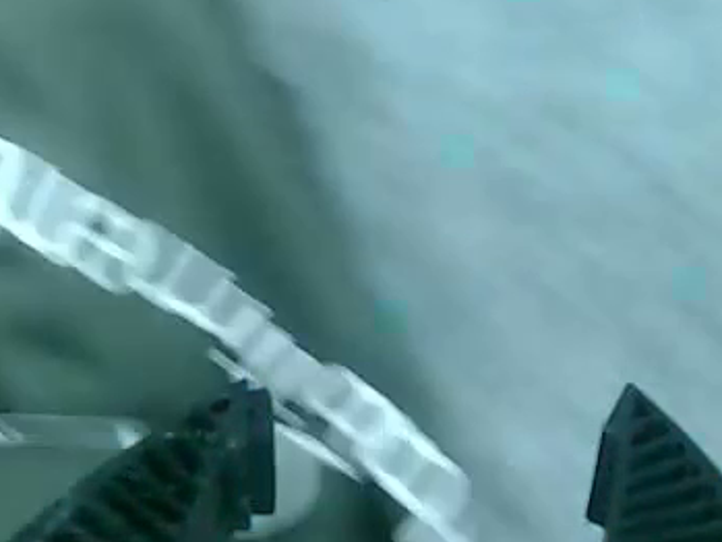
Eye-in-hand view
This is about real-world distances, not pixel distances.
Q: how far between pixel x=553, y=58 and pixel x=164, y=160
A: 7.7 cm
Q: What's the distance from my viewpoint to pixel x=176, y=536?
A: 9.9 cm
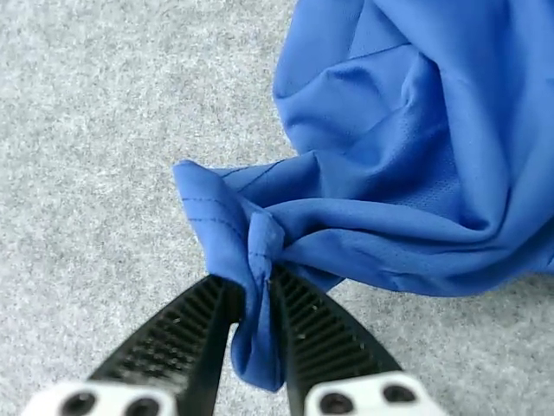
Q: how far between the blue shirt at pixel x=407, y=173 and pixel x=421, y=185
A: 0.7 cm
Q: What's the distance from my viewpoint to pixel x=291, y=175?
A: 15.3 cm
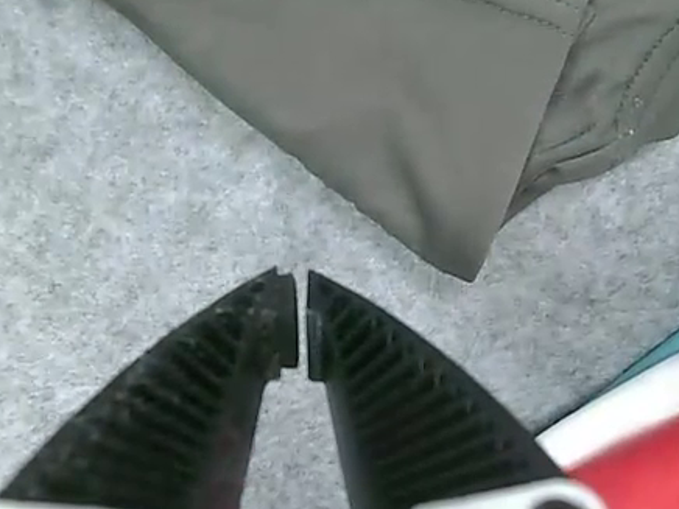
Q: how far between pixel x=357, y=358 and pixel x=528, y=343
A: 14.4 cm
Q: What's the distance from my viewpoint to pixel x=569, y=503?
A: 8.2 cm
